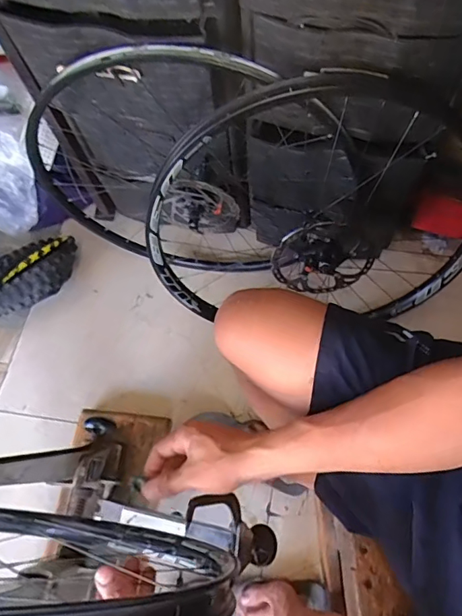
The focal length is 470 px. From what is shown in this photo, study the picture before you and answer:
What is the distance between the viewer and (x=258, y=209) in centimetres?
96.3

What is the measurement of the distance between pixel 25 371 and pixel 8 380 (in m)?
0.040

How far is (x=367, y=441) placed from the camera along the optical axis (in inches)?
17.15

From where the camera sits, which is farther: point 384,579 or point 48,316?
point 48,316

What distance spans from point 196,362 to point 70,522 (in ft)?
1.344

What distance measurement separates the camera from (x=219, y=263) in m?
1.124

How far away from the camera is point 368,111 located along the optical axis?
0.691m

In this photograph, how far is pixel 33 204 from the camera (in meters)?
1.027

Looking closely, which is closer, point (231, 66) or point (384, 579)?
point (384, 579)

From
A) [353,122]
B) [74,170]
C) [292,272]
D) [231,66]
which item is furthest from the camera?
[74,170]

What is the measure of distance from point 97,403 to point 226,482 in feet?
1.994

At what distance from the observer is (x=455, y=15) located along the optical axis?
0.529m

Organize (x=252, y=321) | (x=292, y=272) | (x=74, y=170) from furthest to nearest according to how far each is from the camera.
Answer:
(x=74, y=170) > (x=292, y=272) > (x=252, y=321)

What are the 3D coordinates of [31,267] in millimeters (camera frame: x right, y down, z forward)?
(-427, -92, 1059)

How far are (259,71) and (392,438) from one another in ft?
1.572

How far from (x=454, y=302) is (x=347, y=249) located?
42.5cm

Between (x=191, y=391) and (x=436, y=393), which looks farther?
(x=191, y=391)

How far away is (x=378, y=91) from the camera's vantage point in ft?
2.041

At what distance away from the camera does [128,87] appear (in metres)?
0.702

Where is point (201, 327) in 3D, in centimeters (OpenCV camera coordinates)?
(-6.4, 4.0, 109.1)

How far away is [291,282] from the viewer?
841 mm

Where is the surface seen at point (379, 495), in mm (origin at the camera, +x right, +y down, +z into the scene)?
(148, 184, 482)

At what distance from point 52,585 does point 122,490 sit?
164 mm
